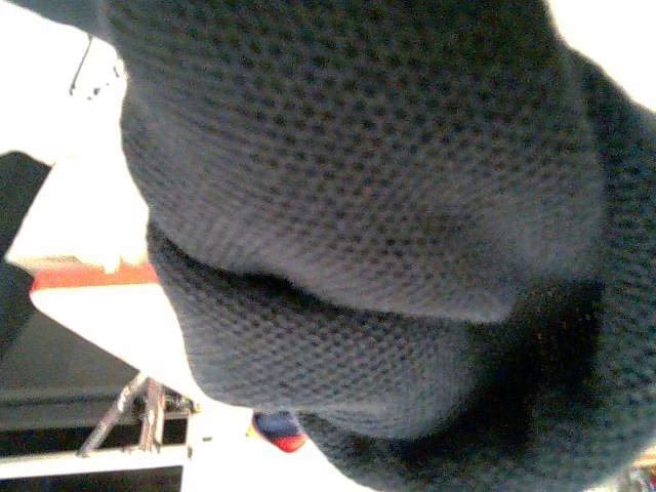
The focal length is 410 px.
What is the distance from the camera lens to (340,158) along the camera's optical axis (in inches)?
2.31

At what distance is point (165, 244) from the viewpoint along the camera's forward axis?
0.064m

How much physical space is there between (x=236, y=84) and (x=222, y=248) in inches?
0.94

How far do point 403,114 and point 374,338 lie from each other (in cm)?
3.3

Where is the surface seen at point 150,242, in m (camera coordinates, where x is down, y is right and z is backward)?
(-0.002, -0.028, -0.066)

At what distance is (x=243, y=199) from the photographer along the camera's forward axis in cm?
6.1

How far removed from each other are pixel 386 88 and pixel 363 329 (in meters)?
0.035

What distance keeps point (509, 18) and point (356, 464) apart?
0.076m

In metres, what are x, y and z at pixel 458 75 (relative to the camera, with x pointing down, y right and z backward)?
(-0.026, 0.020, -0.060)

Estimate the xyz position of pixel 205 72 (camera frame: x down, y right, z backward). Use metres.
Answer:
(-0.026, -0.017, -0.058)

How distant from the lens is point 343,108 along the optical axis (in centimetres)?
5.8

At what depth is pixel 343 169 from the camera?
59 millimetres

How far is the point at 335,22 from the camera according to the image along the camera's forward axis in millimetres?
55

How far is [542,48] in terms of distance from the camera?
0.062 m

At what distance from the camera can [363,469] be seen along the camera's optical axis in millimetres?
70

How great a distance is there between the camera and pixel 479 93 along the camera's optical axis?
0.060m
